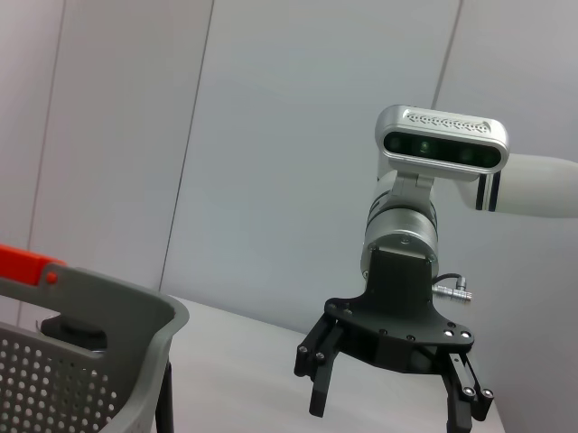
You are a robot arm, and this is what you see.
The range from the camera to point [42, 181] is 23.3 in.
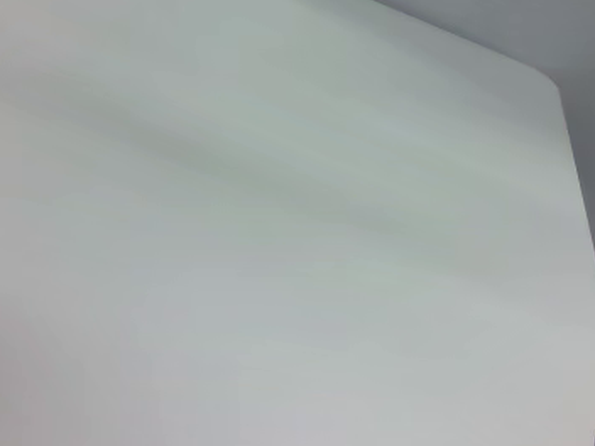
The range from the camera to point [404, 379] is 18.0 in.
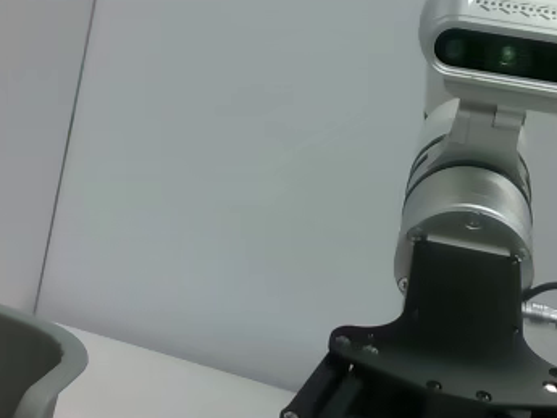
The range from the camera to point [309, 129] is 35.3 in.
